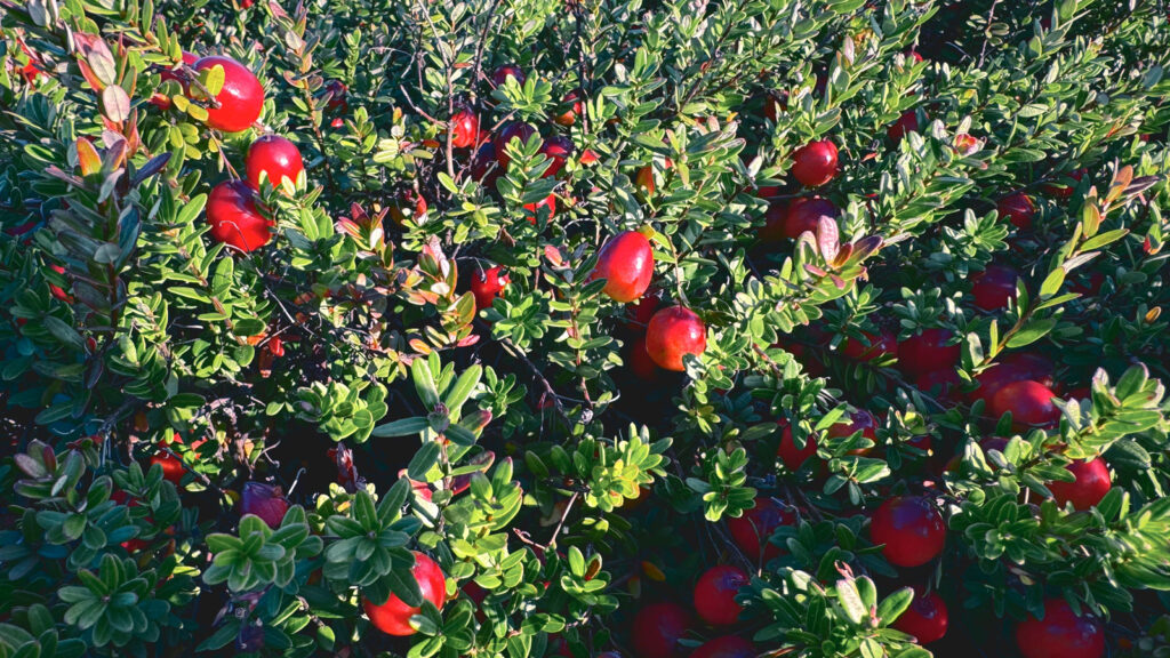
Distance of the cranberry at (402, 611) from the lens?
Approximately 17cm.
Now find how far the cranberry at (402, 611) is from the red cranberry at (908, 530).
Approximately 11cm.
